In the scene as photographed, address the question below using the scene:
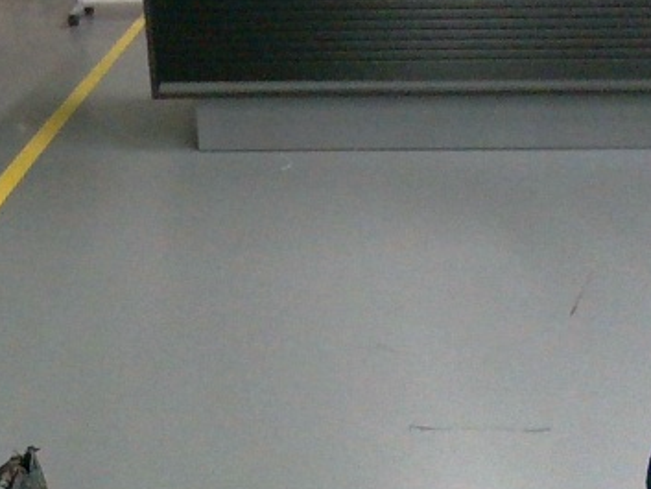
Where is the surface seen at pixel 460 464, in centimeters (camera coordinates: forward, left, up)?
(90.0, -16.4, -26.9)

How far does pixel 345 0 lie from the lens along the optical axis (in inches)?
65.78

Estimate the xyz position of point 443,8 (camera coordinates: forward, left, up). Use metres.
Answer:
(1.682, -0.255, 0.516)

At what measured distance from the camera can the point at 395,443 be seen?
926 millimetres

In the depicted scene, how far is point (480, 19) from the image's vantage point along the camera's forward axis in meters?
1.69

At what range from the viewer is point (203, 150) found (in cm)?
186.9

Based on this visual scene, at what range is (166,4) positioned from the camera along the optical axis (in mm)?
1673

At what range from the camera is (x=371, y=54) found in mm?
1719

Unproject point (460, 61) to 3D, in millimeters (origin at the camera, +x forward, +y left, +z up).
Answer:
(1731, -301, 412)

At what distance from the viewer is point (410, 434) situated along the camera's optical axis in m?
0.94

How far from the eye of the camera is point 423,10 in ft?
5.52

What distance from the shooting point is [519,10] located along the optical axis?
5.541ft
